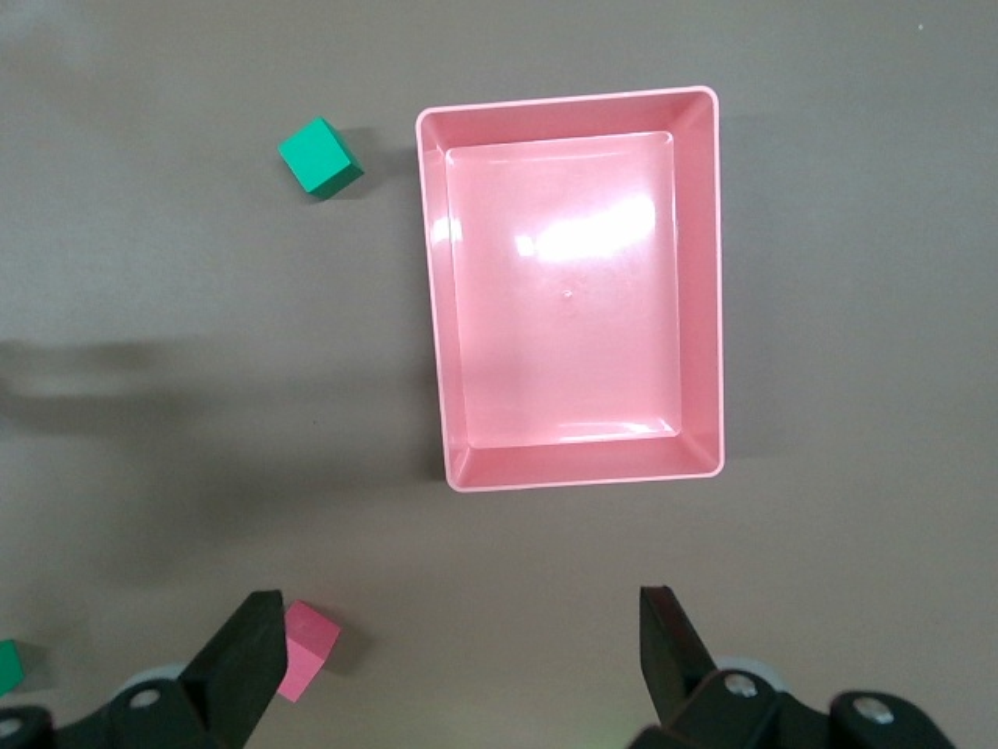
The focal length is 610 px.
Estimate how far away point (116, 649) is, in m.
0.68
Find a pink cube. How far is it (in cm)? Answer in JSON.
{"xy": [309, 632], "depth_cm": 62.8}
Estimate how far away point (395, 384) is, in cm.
61.7
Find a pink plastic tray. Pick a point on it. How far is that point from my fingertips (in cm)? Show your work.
Where the fingertips would meet: at (462, 596), depth ≈ 16.4 cm
Pink plastic tray: at (573, 209), depth ≈ 58.2 cm
Ahead = object depth − fingertip depth = 58.2 − 16.4 = 41.8 cm
Right of the fingertips ≈ 7.9 cm
Down from the fingertips ≈ -22.1 cm
Total distance = √(ahead² + right² + down²) = √(41.8² + 7.9² + (-22.1)²) = 47.9 cm
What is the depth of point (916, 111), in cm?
55.7
